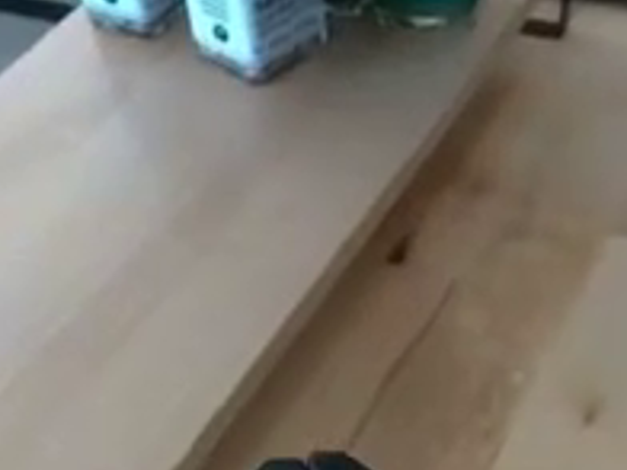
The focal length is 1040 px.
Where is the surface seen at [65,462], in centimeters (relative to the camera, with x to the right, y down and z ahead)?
(-7.5, 6.8, 30.2)

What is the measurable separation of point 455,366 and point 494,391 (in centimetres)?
1.7

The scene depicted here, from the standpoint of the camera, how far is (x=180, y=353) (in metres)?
0.33

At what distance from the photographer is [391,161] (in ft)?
1.28

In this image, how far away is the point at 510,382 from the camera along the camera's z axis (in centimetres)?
36.7

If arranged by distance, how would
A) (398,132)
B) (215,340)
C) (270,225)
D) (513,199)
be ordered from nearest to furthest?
(215,340) < (270,225) < (398,132) < (513,199)

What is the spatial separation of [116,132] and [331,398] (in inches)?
5.61

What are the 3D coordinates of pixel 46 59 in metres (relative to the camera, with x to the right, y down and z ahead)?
(-0.122, -0.080, 0.469)

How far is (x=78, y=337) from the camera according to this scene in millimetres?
340

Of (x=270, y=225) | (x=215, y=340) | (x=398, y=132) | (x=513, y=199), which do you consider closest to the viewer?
(x=215, y=340)

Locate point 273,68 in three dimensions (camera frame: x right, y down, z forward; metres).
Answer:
(-0.018, -0.067, 0.432)

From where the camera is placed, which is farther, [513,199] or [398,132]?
[513,199]

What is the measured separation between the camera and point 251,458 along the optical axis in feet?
1.15

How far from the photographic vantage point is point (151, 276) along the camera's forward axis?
1.174 ft

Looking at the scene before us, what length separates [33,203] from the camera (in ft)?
1.29

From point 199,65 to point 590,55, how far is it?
0.18 meters

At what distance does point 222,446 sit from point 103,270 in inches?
2.94

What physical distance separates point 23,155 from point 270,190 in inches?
4.26

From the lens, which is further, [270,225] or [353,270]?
[353,270]

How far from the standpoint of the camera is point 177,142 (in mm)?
412

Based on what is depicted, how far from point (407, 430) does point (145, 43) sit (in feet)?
0.72

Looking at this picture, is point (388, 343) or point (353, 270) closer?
point (388, 343)

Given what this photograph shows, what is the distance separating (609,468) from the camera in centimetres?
33.7
